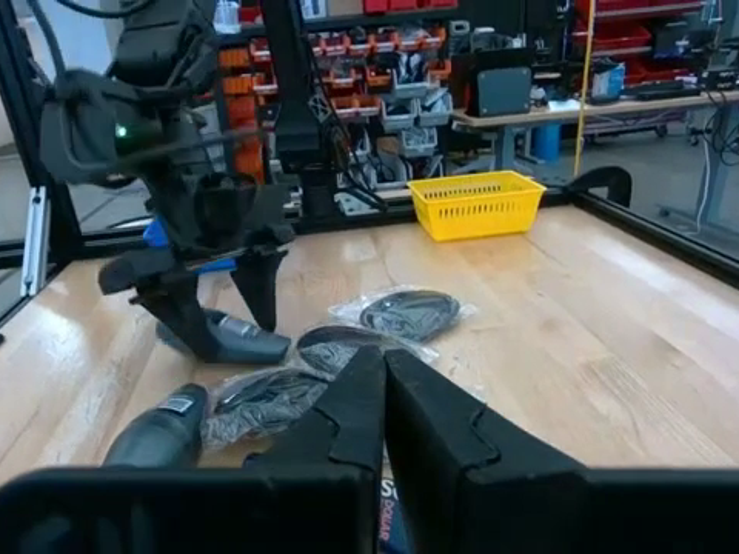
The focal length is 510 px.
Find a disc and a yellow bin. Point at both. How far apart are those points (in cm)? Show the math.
Disc: pixel (414, 314), depth ≈ 45.1 cm
Yellow bin: pixel (484, 205), depth ≈ 61.6 cm
Gap in the image plane ≈ 16.7 cm
Depth gap = 61.6 - 45.1 = 16.5 cm
Straight-line distance = √(gap in the image plane² + depth gap²) = √(16.7² + 16.5²) = 23.5 cm
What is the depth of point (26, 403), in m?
0.395
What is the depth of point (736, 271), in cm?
46.6
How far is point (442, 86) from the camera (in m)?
2.126
